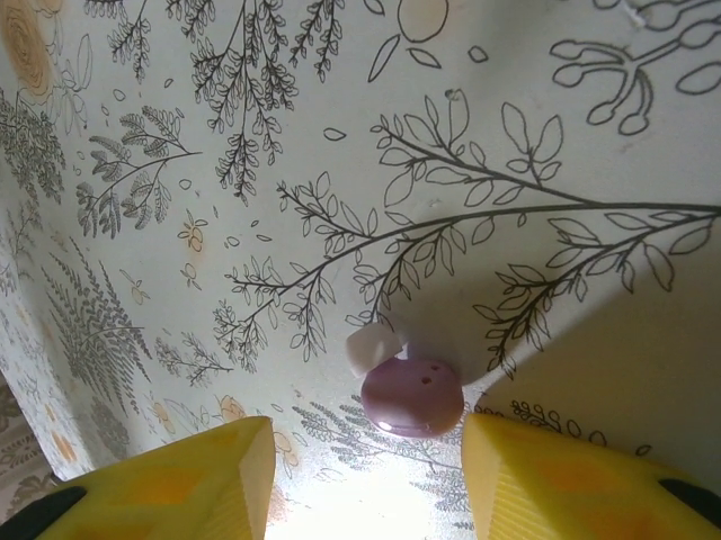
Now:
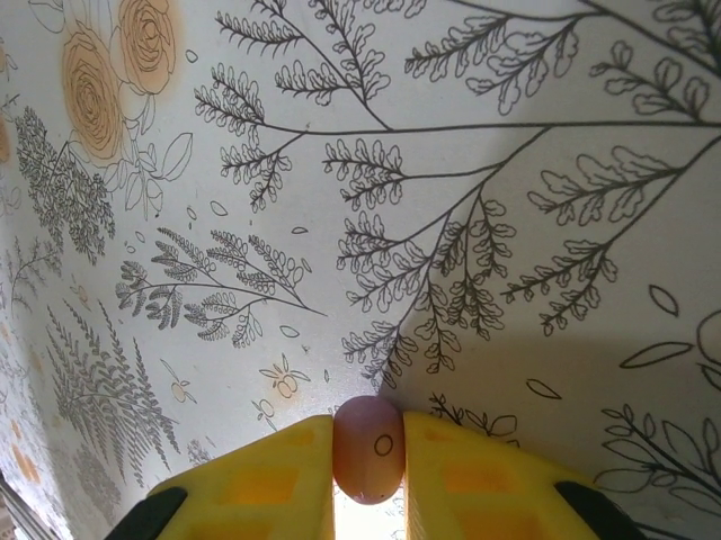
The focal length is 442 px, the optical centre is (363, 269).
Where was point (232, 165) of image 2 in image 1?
[117, 48]
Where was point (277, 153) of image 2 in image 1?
[139, 19]
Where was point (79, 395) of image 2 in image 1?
[80, 345]
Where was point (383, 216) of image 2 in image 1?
[210, 36]
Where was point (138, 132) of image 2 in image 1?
[56, 54]
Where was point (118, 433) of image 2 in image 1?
[112, 367]
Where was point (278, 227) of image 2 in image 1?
[156, 88]
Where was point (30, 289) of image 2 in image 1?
[27, 257]
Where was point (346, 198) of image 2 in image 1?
[186, 34]
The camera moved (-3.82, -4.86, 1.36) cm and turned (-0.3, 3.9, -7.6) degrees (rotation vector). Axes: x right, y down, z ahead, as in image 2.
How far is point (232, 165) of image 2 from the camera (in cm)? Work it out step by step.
Match in image 1: (117, 48)
Lens distortion: small
With the camera's turn undone = (117, 48) rotated by (0.3, -3.9, 7.6) degrees = (109, 2)
Shift in y = 2 - 165 = -163 px
Pixels from centre = 2 - 269 = -267 px
Depth = (focal length * move down - pixels from centre * move ahead) / shift = (442 * (-4.86) - (-267) * 1.36) / (-163) = (-2148.12 - (-363.12)) / (-163) = -1785 / (-163) = 11.0 cm
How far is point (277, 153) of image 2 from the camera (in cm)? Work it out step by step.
Match in image 1: (139, 19)
Lens distortion: small
With the camera's turn undone = (139, 19) rotated by (0.3, -3.9, 7.6) degrees = (136, -24)
Shift in y = -24 - 153 = -177 px
Pixels from centre = -24 - 269 = -293 px
Depth = (focal length * move down - pixels from centre * move ahead) / shift = (442 * (-4.86) - (-293) * 1.36) / (-177) = (-2148.12 - (-398.48)) / (-177) = -1749.64 / (-177) = 9.9 cm
